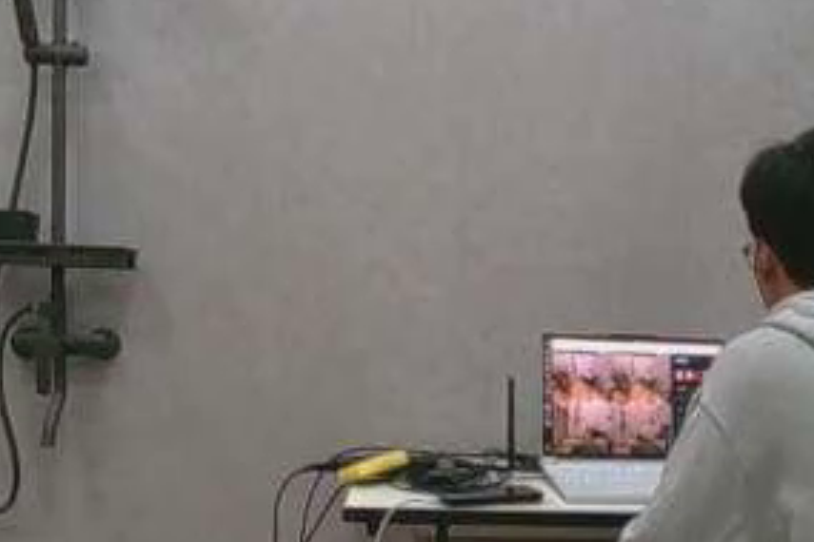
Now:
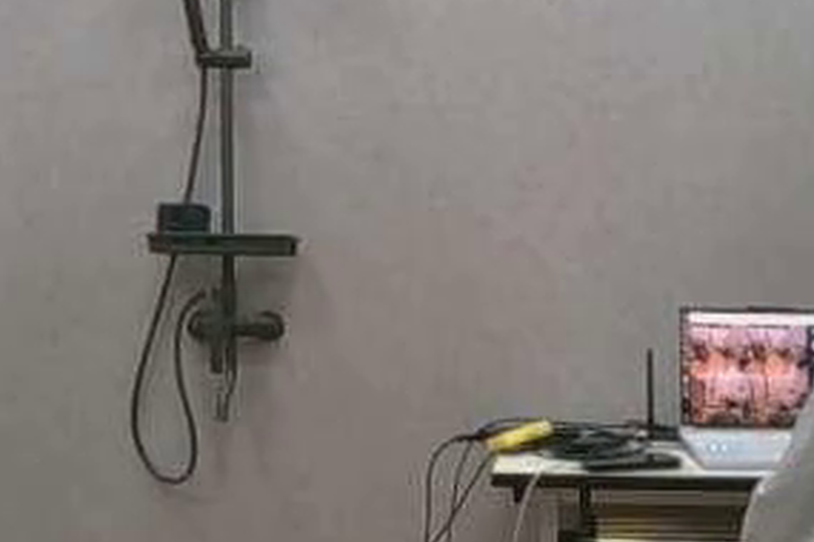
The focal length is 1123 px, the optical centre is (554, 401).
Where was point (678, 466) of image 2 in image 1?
[539, 500]
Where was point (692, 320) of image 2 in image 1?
[555, 347]
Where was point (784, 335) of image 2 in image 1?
[648, 364]
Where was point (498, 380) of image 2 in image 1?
[351, 406]
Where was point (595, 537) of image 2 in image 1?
out of view
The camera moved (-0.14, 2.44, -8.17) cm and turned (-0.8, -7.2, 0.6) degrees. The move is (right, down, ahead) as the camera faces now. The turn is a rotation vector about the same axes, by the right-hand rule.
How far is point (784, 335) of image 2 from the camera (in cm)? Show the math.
In image 1: (648, 364)
Lens distortion: small
Corrected for the turn = (648, 364) rotated by (0.8, 7.2, -0.6) degrees = (792, 346)
Disparity in y = 346 - 335 = 11 px
Pixels from centre = 346 - 401 = -55 px
Depth = (focal length * move down - pixels from centre * move ahead) / disparity = (1123 * 2.44 - (-55) * (-8.17)) / 11 = (2740.12 - 449.35) / 11 = 2290.77 / 11 = 208.3 cm
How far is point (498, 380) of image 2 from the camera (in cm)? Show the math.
In image 1: (351, 406)
Lens distortion: small
Corrected for the turn = (351, 406) rotated by (0.8, 7.2, -0.6) degrees = (494, 392)
Disparity in y = 392 - 380 = 12 px
Pixels from centre = 392 - 401 = -9 px
Depth = (focal length * move down - pixels from centre * move ahead) / disparity = (1123 * 2.44 - (-9) * (-8.17)) / 12 = (2740.12 - 73.53) / 12 = 2666.59 / 12 = 222.2 cm
